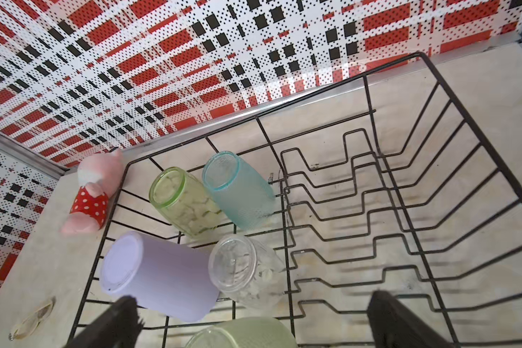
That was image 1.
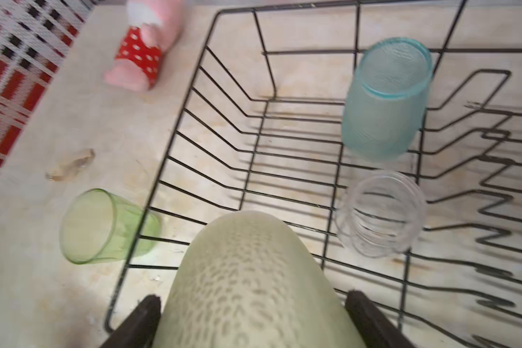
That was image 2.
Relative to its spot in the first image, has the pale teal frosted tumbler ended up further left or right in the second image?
right

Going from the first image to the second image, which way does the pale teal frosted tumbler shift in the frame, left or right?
right

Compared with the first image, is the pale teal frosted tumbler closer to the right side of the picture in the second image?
yes

